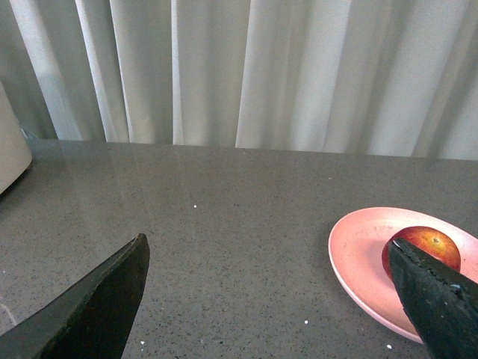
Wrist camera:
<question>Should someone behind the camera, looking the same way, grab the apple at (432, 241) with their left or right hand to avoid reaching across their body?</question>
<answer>right</answer>
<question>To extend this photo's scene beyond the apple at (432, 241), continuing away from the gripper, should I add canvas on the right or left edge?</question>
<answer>right</answer>
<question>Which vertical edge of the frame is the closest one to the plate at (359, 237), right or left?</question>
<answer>right</answer>
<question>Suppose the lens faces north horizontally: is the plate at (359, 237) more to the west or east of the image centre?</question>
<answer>east</answer>
